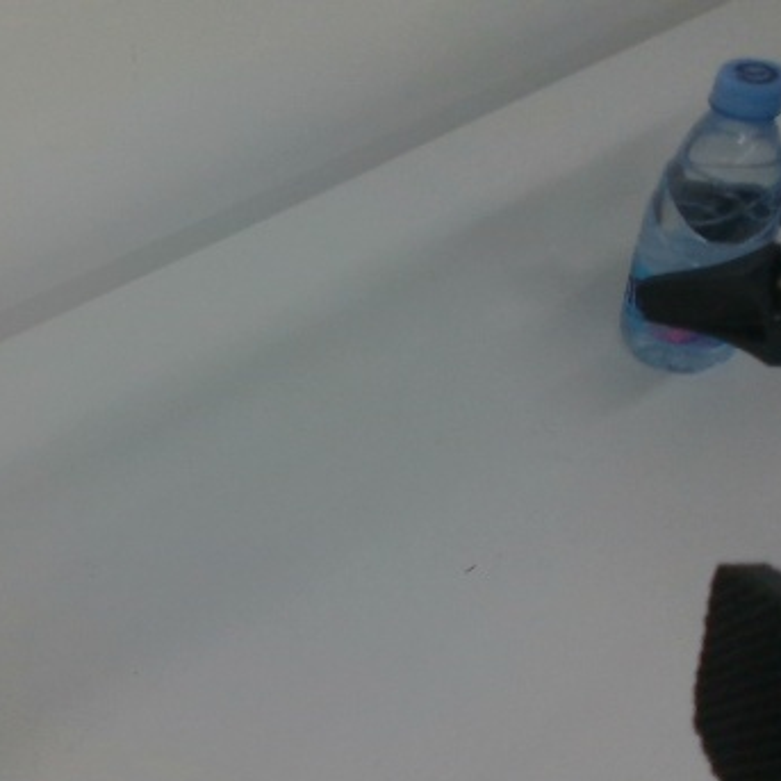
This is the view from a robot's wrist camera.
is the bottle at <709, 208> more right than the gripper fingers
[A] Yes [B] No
A
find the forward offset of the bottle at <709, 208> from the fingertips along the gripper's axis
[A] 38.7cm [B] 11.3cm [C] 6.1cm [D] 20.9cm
A
